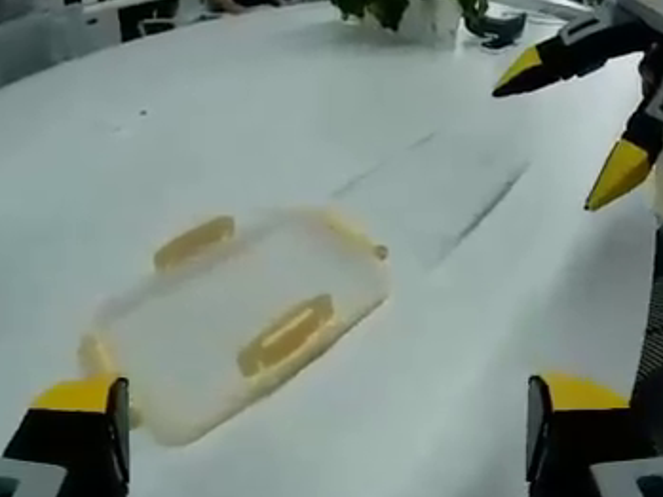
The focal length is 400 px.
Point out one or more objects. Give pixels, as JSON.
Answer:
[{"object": "clear plastic food container", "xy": [247, 321]}]

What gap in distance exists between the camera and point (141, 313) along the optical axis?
0.24 m

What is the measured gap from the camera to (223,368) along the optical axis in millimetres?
211

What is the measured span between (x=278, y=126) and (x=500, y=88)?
0.26 metres

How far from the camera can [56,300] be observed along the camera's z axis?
23.9cm

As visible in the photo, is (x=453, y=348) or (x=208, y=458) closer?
(x=208, y=458)

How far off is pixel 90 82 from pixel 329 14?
76.3 centimetres

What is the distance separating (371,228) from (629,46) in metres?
0.24

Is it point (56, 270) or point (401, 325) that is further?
point (56, 270)

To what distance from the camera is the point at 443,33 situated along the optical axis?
744mm

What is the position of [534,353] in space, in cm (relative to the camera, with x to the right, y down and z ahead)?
(11.9, 6.6, 21.2)

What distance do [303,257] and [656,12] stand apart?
0.965ft

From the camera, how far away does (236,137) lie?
41.9cm

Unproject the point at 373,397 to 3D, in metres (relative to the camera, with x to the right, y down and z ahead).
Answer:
(0.021, 0.078, 0.199)

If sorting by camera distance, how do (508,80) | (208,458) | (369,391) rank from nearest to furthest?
(208,458), (369,391), (508,80)

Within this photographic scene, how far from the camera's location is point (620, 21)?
0.642ft

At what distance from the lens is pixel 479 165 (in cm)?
37.4

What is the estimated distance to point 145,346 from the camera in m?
0.22
